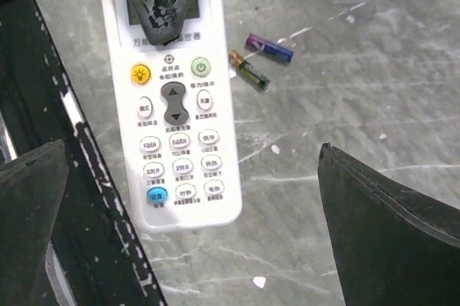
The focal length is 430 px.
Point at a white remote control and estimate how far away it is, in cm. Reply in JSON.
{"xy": [171, 78], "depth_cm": 17.9}
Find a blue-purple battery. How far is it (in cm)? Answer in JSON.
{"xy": [278, 52], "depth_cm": 38.0}
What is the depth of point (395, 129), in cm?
37.5
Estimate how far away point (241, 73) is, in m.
0.382
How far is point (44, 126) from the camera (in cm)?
36.4
